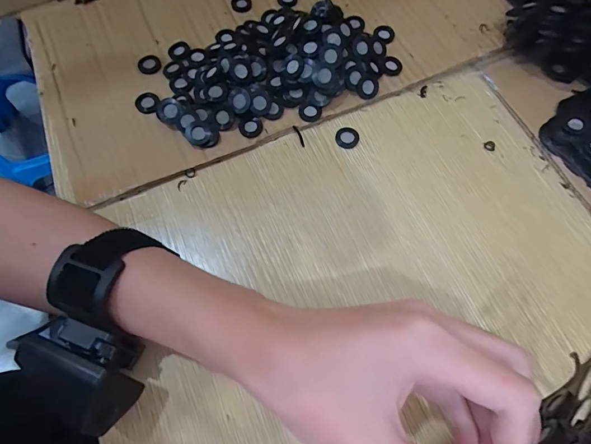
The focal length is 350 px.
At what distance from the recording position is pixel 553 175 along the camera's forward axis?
0.277 m

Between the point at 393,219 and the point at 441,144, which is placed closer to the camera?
the point at 393,219

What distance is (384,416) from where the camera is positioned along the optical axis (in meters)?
0.141

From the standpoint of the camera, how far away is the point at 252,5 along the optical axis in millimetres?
340

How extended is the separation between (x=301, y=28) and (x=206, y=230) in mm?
176

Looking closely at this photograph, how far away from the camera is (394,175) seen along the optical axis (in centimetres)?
27.4

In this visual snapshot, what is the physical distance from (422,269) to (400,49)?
0.645 feet

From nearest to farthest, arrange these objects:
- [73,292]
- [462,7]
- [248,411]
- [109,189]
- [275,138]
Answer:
[73,292]
[248,411]
[109,189]
[275,138]
[462,7]

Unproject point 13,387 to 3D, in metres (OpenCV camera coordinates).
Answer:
(-0.291, 0.170, 0.366)

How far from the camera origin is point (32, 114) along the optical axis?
117.0cm

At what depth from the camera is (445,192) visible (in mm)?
271

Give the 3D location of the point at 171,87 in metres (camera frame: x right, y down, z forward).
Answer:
(-0.102, -0.111, 0.292)

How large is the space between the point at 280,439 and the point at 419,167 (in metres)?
0.213

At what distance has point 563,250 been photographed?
0.829 ft

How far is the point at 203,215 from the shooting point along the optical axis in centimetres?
25.2

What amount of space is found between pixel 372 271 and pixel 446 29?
0.238 m

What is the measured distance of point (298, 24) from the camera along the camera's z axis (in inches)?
11.09

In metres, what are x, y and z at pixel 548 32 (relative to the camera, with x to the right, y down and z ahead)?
(0.204, -0.152, 0.285)

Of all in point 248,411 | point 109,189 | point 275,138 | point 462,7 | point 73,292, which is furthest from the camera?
point 462,7

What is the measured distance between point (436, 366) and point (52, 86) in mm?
346

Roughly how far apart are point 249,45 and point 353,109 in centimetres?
10.3

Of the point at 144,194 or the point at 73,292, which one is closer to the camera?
the point at 73,292

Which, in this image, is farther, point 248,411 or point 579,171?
point 579,171
